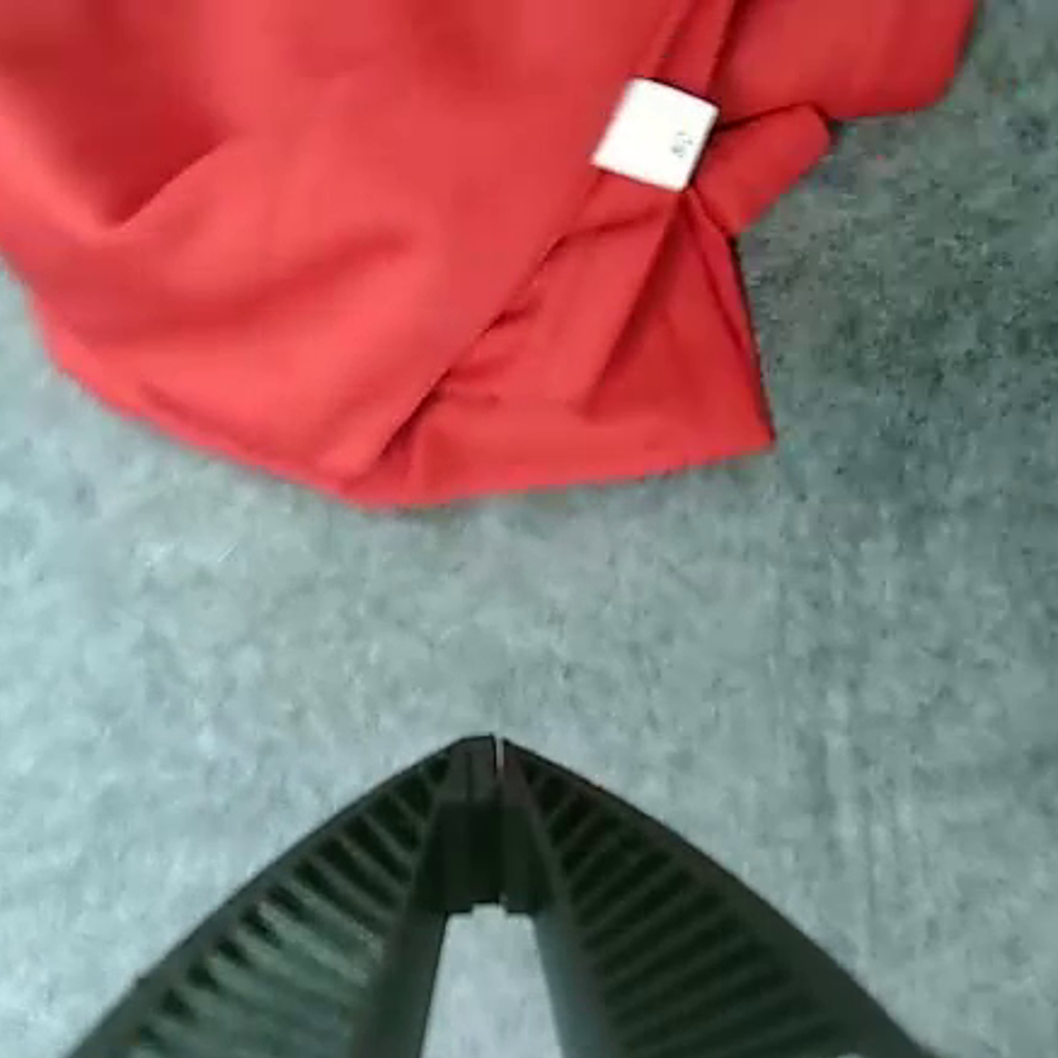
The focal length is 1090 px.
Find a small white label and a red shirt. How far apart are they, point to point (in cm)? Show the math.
Small white label: pixel (654, 139), depth ≈ 18.0 cm
Red shirt: pixel (320, 236), depth ≈ 18.5 cm
Offset in the image plane ≈ 5.8 cm
Depth offset = 18.5 − 18.0 = 0.5 cm
Straight-line distance = √(offset in the image plane² + depth offset²) = √(5.8² + 0.5²) = 5.8 cm
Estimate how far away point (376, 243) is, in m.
0.184
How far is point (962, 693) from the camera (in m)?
0.213
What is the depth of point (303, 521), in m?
0.244
